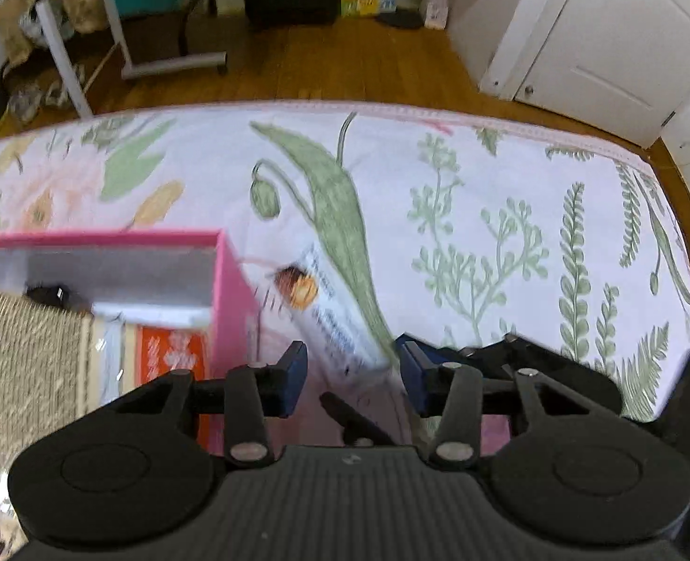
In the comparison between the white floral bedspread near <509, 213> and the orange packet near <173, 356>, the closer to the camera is the orange packet.
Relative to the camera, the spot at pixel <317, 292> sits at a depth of 9 inches.
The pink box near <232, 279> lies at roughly 6 inches from the camera.
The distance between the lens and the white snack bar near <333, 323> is 8 inches.
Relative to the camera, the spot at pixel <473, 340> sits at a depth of 10 inches.
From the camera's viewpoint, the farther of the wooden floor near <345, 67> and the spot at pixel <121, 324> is the wooden floor near <345, 67>.
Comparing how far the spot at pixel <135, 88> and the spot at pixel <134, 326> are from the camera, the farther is the spot at pixel <135, 88>.
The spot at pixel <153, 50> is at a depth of 36 inches.
